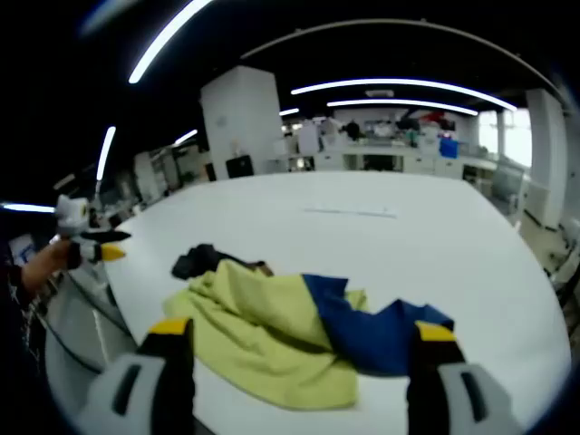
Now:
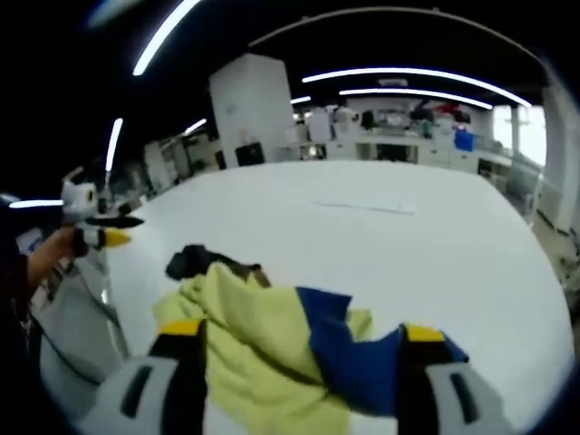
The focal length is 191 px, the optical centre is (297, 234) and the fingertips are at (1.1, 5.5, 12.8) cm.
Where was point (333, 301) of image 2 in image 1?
[333, 283]
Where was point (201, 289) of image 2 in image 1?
[212, 284]
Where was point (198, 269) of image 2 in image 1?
[208, 267]
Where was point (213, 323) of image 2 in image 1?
[225, 312]
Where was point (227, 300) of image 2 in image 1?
[239, 290]
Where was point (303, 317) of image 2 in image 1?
[309, 296]
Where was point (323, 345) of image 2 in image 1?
[329, 317]
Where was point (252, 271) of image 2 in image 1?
[258, 266]
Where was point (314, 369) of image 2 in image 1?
[324, 337]
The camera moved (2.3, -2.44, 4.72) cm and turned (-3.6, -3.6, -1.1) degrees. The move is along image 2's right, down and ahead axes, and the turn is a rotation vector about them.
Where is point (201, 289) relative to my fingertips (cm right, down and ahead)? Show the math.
In image 1: (212, 284)
Lens distortion: too large to triangulate
Depth by eye ≈ 26.9 cm
Right of the camera ≈ -15.4 cm
Down from the camera ≈ 8.8 cm
Offset = (right, down, depth) - fingertips = (-15.4, 8.8, 26.9) - (1.1, 5.5, 12.8) = (-16.5, 3.3, 14.1) cm
Between the fingers? no
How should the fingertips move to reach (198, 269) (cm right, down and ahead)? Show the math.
In image 1: (208, 267)
Lens distortion: too large to triangulate
Depth by eye ≈ 30.3 cm
Right of the camera ≈ -17.6 cm
Down from the camera ≈ 6.3 cm
Offset = (right, down, depth) - fingertips = (-17.6, 6.3, 30.3) - (1.1, 5.5, 12.8) = (-18.7, 0.8, 17.5) cm
Between the fingers? no
